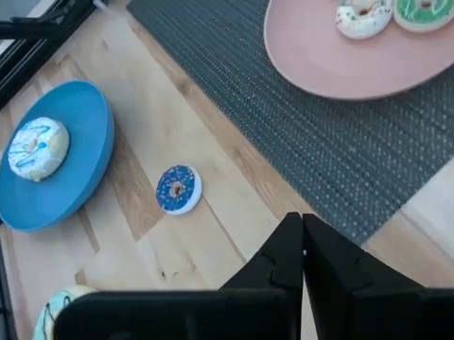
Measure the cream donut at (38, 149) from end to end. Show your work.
Real span ≈ 8.1 cm
Edge pixels: (21, 177), (55, 121)
Span in pixels = √((55 - 21)² + (177 - 121)²) = 66 px
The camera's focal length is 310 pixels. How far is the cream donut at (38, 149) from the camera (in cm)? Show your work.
Distance from the camera = focal length · real span / span in pixels = 310 · 8.1 / 66 = 38.0 cm
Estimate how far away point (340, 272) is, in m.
0.064
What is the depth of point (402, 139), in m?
0.245
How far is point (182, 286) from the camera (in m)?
0.283
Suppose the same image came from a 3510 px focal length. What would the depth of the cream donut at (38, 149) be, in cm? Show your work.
Distance from the camera = focal length · real span / span in pixels = 3510 · 8.1 / 66 = 430.8 cm
